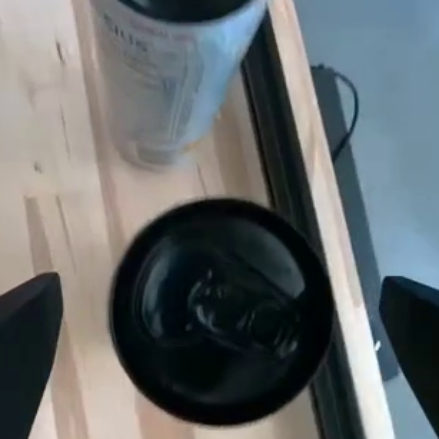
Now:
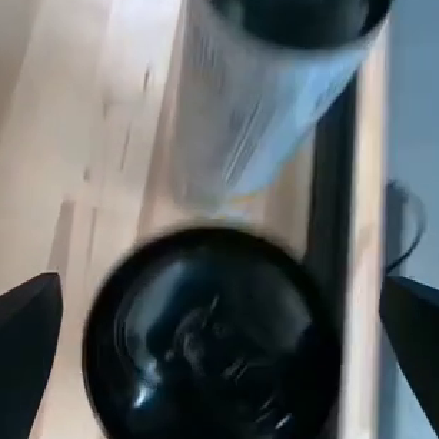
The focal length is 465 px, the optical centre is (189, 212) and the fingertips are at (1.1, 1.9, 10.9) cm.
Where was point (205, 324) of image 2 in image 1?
[209, 290]
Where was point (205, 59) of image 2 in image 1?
[122, 40]
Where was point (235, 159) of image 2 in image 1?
[177, 117]
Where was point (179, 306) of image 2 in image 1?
[184, 282]
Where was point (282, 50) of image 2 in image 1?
[194, 22]
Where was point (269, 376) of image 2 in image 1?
[275, 318]
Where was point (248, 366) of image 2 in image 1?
[255, 313]
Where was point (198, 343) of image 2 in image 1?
[209, 309]
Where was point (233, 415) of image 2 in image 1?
[251, 355]
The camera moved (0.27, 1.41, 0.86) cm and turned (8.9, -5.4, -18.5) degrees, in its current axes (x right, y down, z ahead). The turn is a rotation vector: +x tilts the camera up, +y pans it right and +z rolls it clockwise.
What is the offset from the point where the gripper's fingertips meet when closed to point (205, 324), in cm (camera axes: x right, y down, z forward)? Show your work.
Match in image 1: (209, 290)
Lens distortion: small
With the camera's turn undone = (209, 290) rotated by (-8.9, 5.4, 18.5) degrees = (215, 376)
Parallax in y = 376 − 324 = 52 px
Pixels from centre = 376 − 212 = 164 px
Depth = (focal length × move down − pixels from centre × move ahead) / parallax = (465 × 1.41 − 164 × 0.86) / 52 = (655.65 − 141.04) / 52 = 514.61 / 52 = 9.9 cm
Right of the camera = (x − centre x) × depth / focal length = (205 − 189) × 9.9 / 465 = 0.3 cm
Down from the camera = (y − centre y) × depth / focal length = (324 − 212) × 9.9 / 465 = 2.4 cm
Offset = (right, down, depth) − fingertips = (0.3, 2.4, 9.9) − (1.1, 1.9, 10.9) = (-0.8, 0.5, -1.0) cm
Between the fingers? yes
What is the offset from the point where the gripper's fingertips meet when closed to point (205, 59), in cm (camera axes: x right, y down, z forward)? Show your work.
Match in image 1: (122, 40)
Lens distortion: small
With the camera's turn undone = (122, 40) rotated by (-8.9, 5.4, 18.5) degrees = (211, 113)
Parallax in y = 113 − 59 = 54 px
Pixels from centre = 113 − 212 = -99 px
Depth = (focal length × move down − pixels from centre × move ahead) / parallax = (465 × 1.41 − (-99) × 0.86) / 54 = (655.65 − (-85.14)) / 54 = 740.79 / 54 = 13.7 cm
Right of the camera = (x − centre x) × depth / focal length = (205 − 189) × 13.7 / 465 = 0.5 cm
Down from the camera = (y − centre y) × depth / focal length = (59 − 212) × 13.7 / 465 = -4.5 cm
Offset = (right, down, depth) − fingertips = (0.5, -4.5, 13.7) − (1.1, 1.9, 10.9) = (-0.6, -6.4, 2.8) cm
Between the fingers? no
